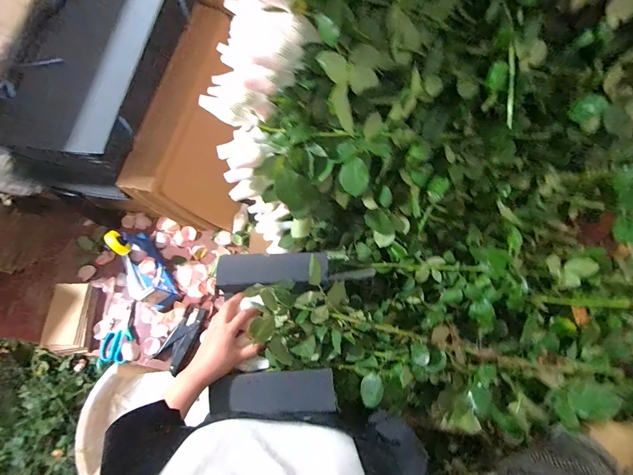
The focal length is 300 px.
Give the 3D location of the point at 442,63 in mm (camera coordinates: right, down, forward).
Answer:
(181, -250, 435)

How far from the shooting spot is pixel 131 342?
70.5 centimetres

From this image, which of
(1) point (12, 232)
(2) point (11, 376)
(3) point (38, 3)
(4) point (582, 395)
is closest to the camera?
(4) point (582, 395)

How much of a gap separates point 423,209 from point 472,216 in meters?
0.14

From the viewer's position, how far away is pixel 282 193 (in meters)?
0.47

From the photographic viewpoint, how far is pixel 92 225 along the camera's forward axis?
0.82m

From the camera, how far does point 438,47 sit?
1.395ft

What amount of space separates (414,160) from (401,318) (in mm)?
330

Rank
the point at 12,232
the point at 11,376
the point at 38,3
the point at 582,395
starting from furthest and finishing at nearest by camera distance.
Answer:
the point at 11,376
the point at 12,232
the point at 38,3
the point at 582,395

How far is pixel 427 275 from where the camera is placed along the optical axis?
24.93 inches

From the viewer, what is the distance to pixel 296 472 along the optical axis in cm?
25.4

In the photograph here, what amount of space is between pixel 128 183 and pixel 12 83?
10.31 inches

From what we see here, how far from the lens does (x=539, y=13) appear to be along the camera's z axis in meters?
0.41

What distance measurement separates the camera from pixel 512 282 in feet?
2.00

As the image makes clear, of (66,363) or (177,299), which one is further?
(66,363)

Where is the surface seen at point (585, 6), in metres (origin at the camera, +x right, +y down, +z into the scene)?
(0.376, -0.323, 0.423)

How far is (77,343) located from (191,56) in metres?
0.72

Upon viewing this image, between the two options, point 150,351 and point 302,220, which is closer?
point 302,220

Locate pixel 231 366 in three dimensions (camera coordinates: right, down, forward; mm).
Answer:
(-145, 220, 518)

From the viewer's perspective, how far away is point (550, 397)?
1.669 ft

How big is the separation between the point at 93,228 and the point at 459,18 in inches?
37.03

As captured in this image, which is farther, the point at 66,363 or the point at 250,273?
the point at 66,363

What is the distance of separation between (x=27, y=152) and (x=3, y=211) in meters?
0.17
